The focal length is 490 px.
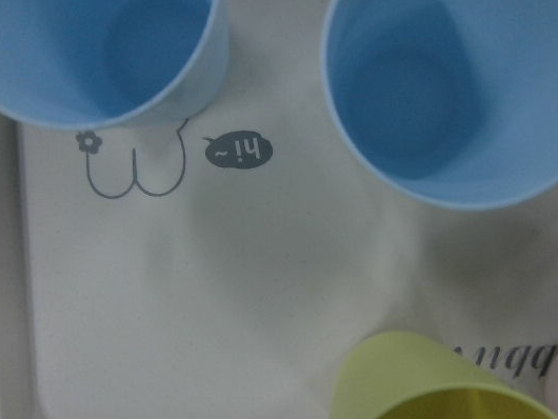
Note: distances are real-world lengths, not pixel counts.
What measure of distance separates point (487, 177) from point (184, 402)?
15.7 centimetres

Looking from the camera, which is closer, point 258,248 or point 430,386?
point 430,386

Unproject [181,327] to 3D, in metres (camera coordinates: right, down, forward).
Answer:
(-0.042, 0.051, 0.214)

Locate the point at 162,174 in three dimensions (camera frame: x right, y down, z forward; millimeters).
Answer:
(-49, -15, 210)

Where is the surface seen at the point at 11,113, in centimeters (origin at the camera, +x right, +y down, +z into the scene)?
(-6.9, -2.5, 12.9)

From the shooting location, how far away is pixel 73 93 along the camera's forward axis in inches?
6.91

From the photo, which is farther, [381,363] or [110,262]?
[110,262]

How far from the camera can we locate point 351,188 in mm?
207

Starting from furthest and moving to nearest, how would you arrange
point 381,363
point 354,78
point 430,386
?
point 354,78, point 381,363, point 430,386

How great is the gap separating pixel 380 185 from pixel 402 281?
0.139 ft

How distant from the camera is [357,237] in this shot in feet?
0.684

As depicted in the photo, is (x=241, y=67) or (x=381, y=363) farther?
(x=241, y=67)

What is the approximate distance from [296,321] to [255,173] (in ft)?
0.218

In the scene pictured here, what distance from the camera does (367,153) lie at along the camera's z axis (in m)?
0.201

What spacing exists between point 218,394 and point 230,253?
6.3cm

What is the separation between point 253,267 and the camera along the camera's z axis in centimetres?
21.1

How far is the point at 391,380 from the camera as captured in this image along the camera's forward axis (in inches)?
6.14

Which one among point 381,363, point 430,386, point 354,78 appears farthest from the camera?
point 354,78

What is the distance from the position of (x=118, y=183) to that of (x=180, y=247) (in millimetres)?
38

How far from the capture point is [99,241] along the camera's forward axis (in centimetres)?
21.2

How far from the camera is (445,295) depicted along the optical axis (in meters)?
0.209

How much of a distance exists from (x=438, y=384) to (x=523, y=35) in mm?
111

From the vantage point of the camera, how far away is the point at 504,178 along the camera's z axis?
0.468ft
